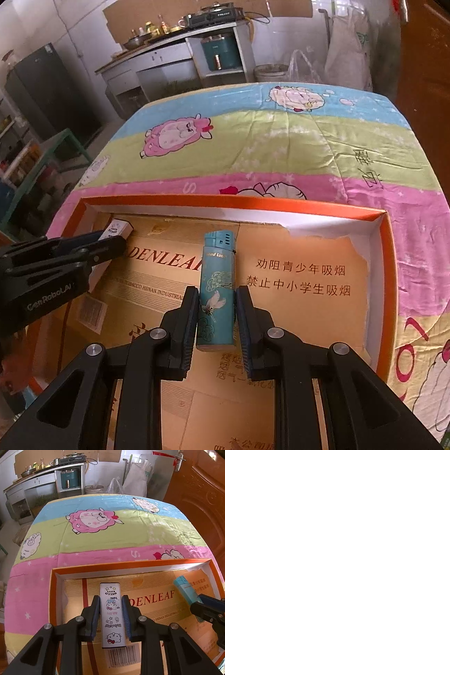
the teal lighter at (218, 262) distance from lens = 14 centimetres.
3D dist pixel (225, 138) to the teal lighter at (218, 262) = 18 centimetres.
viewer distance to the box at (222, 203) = 16 centimetres.
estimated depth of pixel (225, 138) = 25 centimetres.
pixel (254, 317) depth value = 9 centimetres.
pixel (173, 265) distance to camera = 17 centimetres.
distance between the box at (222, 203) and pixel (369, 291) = 13 centimetres.
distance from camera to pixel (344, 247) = 14 centimetres.
